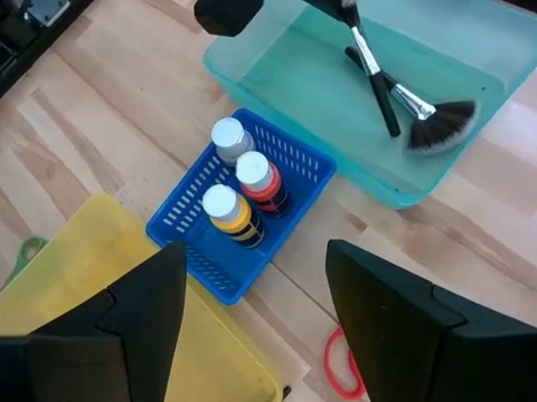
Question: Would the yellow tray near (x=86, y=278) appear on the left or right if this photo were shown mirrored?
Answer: right

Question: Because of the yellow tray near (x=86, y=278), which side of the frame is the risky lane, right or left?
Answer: left

